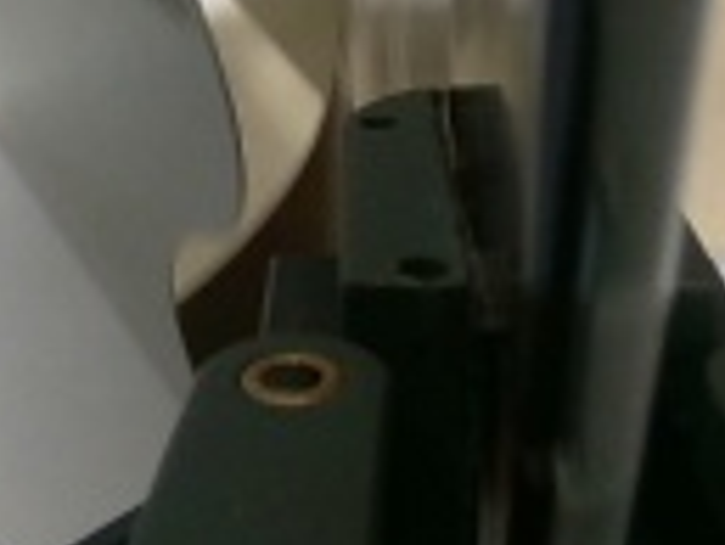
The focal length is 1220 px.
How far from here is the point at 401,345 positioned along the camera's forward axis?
0.086 m

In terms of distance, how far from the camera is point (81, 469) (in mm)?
293

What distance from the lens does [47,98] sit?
0.274 m

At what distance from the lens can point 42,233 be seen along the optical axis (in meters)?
0.326

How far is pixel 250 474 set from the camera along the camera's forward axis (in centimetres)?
7.0

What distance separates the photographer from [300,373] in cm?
8.1

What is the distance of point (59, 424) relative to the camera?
0.298m

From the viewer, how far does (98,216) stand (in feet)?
0.947

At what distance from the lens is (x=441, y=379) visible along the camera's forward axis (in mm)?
85
